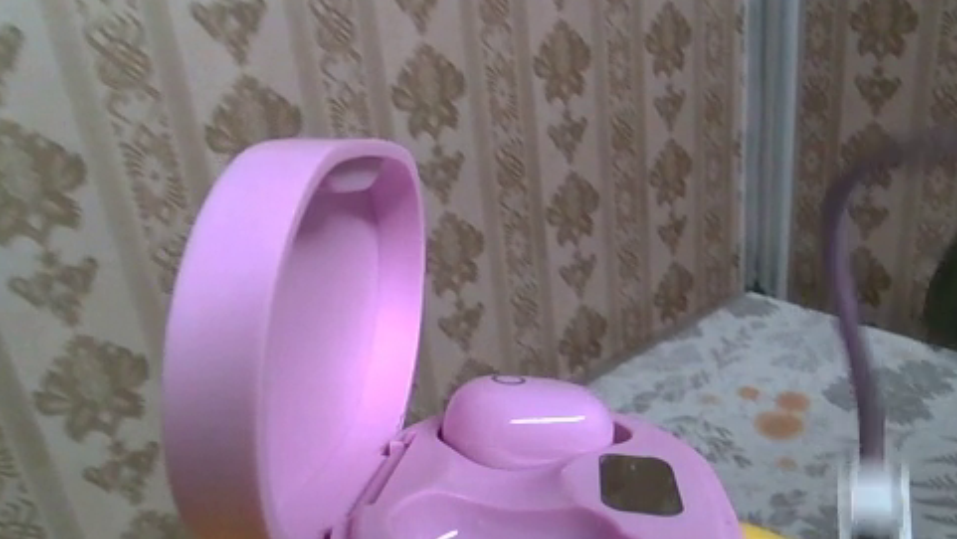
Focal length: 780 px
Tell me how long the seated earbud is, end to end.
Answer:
0.8 inches.
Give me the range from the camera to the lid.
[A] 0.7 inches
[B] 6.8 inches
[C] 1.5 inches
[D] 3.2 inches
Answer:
[D] 3.2 inches
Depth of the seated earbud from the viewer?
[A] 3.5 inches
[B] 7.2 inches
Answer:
[A] 3.5 inches
